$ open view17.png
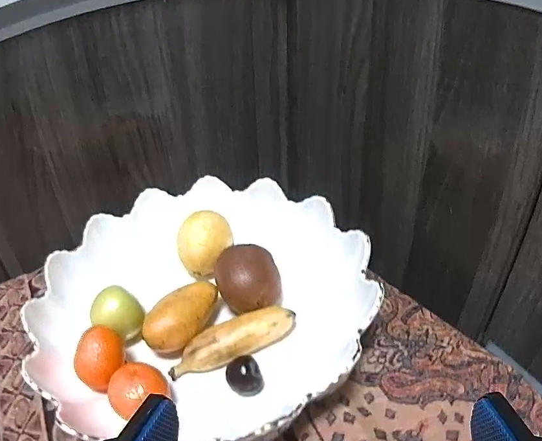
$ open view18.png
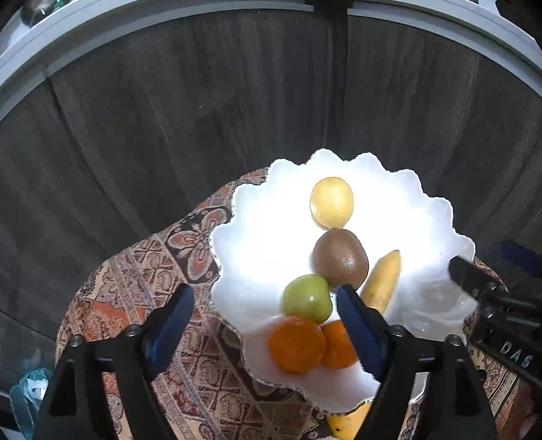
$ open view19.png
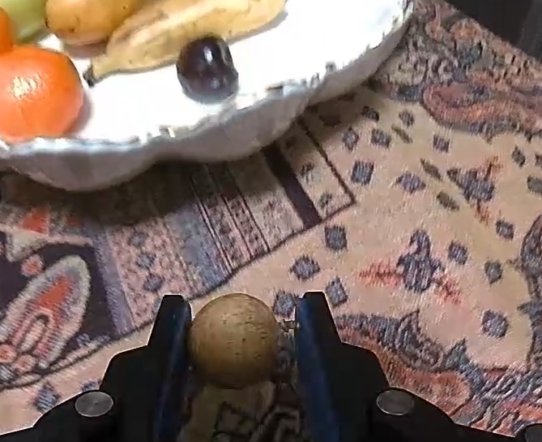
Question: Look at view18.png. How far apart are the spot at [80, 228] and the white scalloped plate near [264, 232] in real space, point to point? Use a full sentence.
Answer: The straight-line distance between the spot at [80, 228] and the white scalloped plate near [264, 232] is 11.1 inches.

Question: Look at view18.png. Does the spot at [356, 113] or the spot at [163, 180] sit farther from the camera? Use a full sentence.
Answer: Seen from the camera, of the spot at [356, 113] and the spot at [163, 180] the further one is the spot at [356, 113].

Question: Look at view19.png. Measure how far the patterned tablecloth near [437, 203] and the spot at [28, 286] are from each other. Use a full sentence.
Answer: The vector from the patterned tablecloth near [437, 203] to the spot at [28, 286] has a length of 6.4 inches.

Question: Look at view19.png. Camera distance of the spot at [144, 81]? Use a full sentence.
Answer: The spot at [144, 81] has a depth from the camera of 8.8 inches.

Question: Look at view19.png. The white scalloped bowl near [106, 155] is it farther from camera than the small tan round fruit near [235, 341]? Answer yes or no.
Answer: Yes

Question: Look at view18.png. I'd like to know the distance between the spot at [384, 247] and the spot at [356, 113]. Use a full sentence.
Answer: The estimated distance from the spot at [356, 113] to the spot at [384, 247] is 10.6 inches.

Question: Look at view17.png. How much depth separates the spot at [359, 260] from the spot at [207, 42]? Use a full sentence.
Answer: Behind the spot at [359, 260], at a greater camera distance, sits the spot at [207, 42], by 6.4 inches.

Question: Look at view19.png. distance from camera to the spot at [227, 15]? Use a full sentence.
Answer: The photo places the spot at [227, 15] at a depth of 8.7 inches.

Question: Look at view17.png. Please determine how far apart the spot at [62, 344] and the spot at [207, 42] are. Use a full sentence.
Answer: The 3D distance between the spot at [62, 344] and the spot at [207, 42] comes to 15.0 inches.

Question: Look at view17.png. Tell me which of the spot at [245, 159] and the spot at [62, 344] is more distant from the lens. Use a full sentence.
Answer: In terms of distance to the camera, between the spot at [245, 159] and the spot at [62, 344] the larger belongs to the spot at [245, 159].

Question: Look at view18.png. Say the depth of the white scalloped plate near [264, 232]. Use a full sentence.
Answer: Measured from the camera, the white scalloped plate near [264, 232] is 9.6 inches away.

